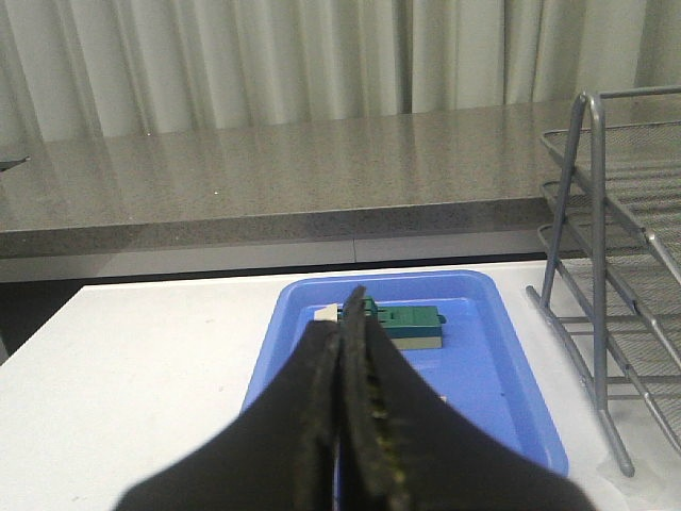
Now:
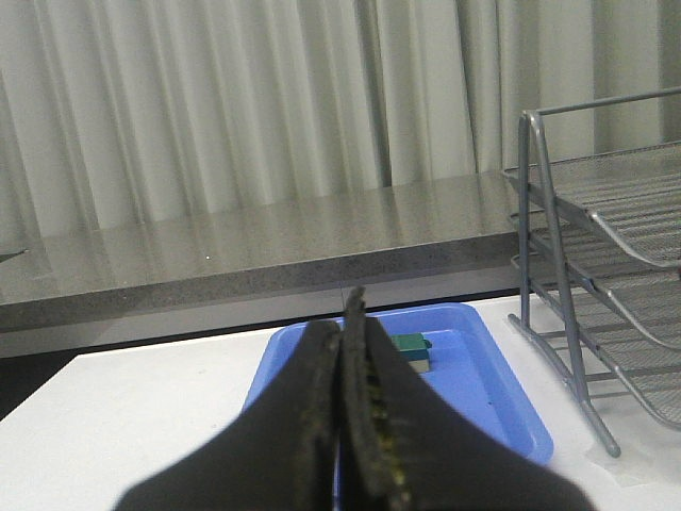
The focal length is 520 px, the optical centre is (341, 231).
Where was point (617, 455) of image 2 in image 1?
[630, 474]
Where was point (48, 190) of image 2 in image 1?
[48, 91]
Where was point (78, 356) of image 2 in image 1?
[83, 288]
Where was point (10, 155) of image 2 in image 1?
[6, 51]
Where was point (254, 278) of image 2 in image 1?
[265, 224]
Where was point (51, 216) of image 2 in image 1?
[52, 120]
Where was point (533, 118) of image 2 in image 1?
[593, 102]
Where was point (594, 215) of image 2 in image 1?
[651, 237]
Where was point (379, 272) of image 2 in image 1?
[395, 227]
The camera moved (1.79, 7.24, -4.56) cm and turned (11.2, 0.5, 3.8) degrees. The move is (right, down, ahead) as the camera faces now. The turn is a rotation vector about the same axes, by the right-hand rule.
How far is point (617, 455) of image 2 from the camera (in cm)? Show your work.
In image 1: (630, 474)
Lens distortion: small
Corrected for the turn = (630, 474) rotated by (-11.2, -0.5, -3.8) degrees = (679, 587)
Disparity in y = 587 − 455 = 132 px
Pixels from centre = 587 − 231 = 356 px
Depth = (focal length × move down − pixels from centre × move ahead) ÷ disparity = (520 × 7.24 − 356 × (-4.56)) ÷ 132 = (3764.8 − (-1623.36)) ÷ 132 = 5388.16 ÷ 132 = 40.8 cm
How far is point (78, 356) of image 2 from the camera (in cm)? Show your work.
In image 1: (83, 288)
Lens distortion: small
Corrected for the turn = (83, 288) rotated by (-11.2, -0.5, -3.8) degrees = (73, 413)
Disparity in y = 413 − 356 = 57 px
Pixels from centre = 413 − 231 = 182 px
Depth = (focal length × move down − pixels from centre × move ahead) ÷ disparity = (520 × 7.24 − 182 × (-4.56)) ÷ 57 = (3764.8 − (-829.92)) ÷ 57 = 4594.72 ÷ 57 = 80.6 cm
